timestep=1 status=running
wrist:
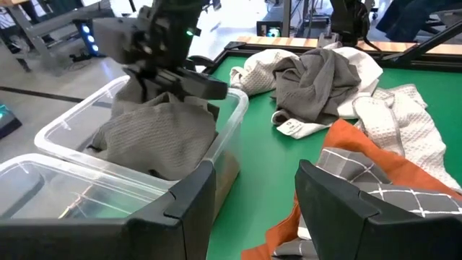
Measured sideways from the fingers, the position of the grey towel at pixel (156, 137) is 9 centimetres to the left.
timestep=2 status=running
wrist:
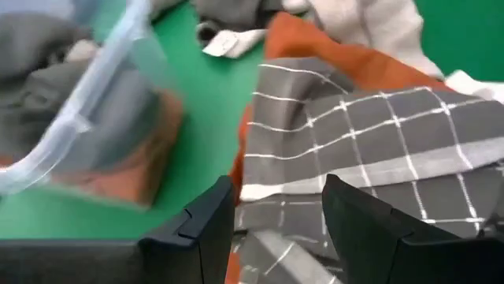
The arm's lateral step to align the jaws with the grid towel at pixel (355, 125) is 8 centimetres to the right.
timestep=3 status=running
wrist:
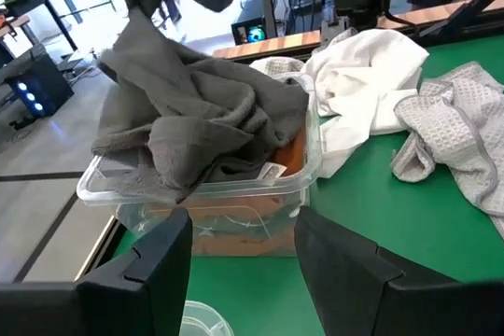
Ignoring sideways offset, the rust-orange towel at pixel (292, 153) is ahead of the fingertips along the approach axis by 19 centimetres.
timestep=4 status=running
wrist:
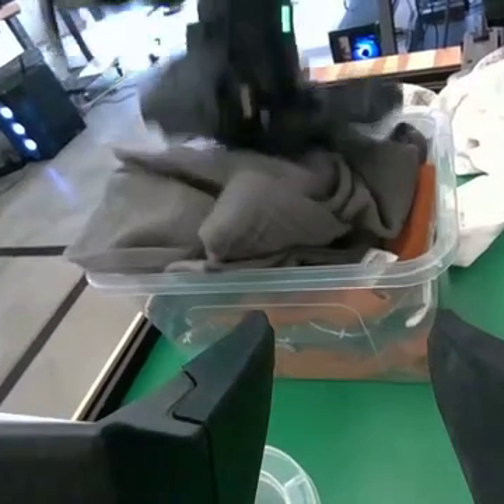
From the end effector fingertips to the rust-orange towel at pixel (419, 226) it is 20 centimetres.
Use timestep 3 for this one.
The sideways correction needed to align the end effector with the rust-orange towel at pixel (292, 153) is 7 centimetres to the right.
